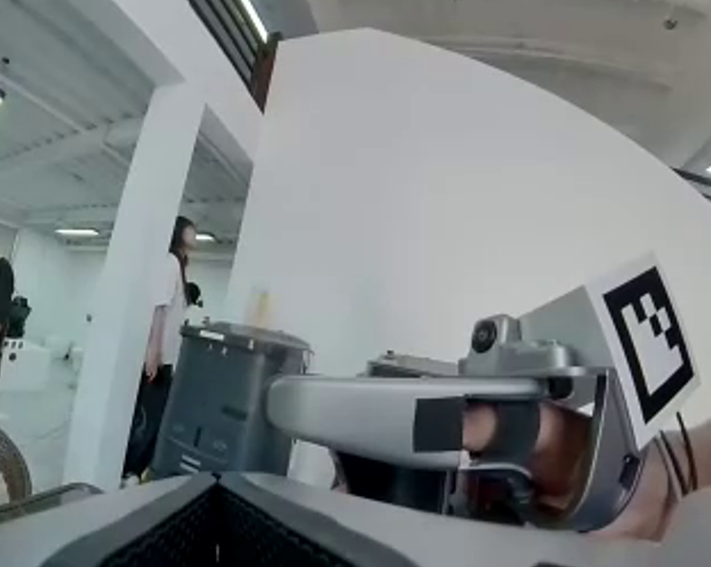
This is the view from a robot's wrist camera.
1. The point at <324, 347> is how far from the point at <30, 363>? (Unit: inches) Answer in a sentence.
Between the point at <30, 363> and the point at <324, 347>, the distance is 136.4 inches.
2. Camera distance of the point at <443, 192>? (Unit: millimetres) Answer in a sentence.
The point at <443, 192> appears at a camera distance of 2286 millimetres.
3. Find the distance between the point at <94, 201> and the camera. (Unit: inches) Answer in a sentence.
Seen from the camera, the point at <94, 201> lies at a depth of 141.3 inches.
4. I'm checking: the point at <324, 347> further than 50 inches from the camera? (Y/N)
Y
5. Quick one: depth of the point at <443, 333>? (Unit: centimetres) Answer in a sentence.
Looking through the camera, the point at <443, 333> is about 212.0 centimetres away.
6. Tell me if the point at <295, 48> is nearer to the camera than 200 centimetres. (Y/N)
N
